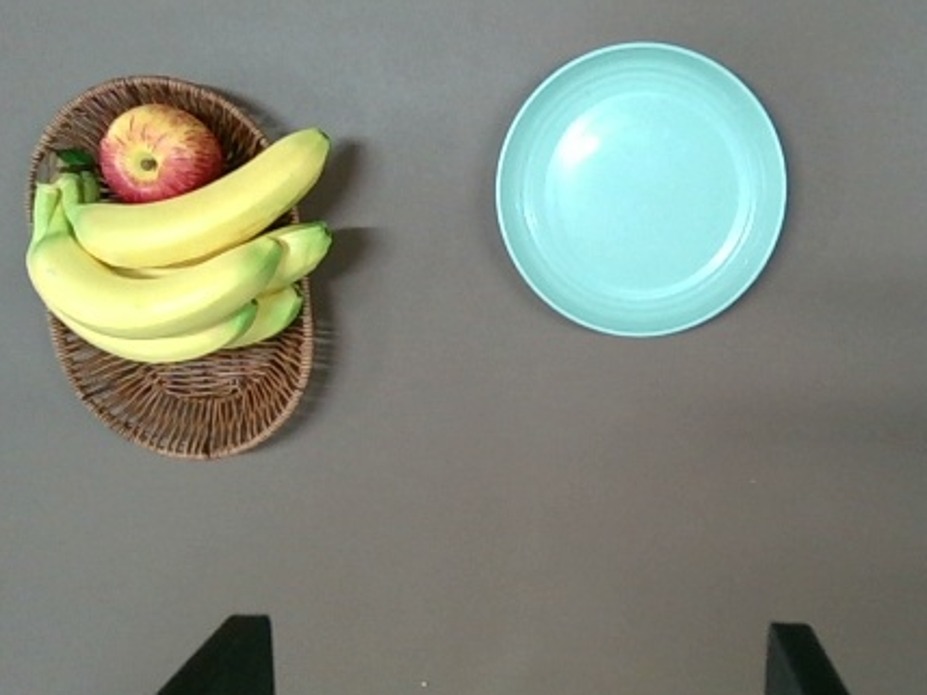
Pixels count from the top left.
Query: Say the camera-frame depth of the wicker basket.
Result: 65.2 centimetres
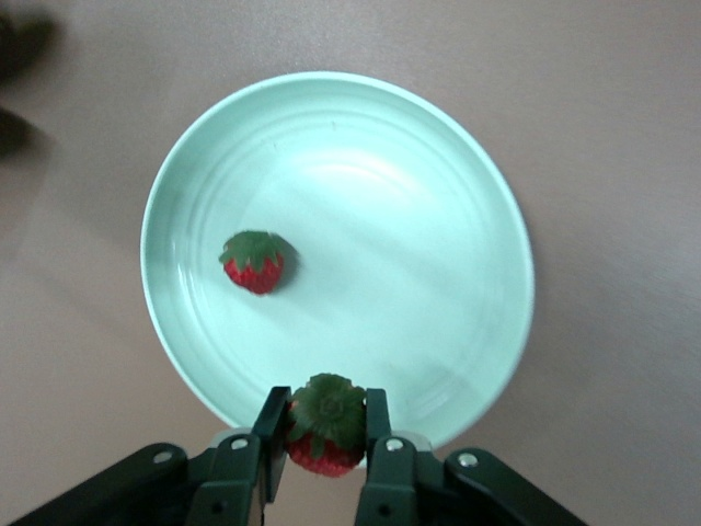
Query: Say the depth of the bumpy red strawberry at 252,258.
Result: 20.8 centimetres
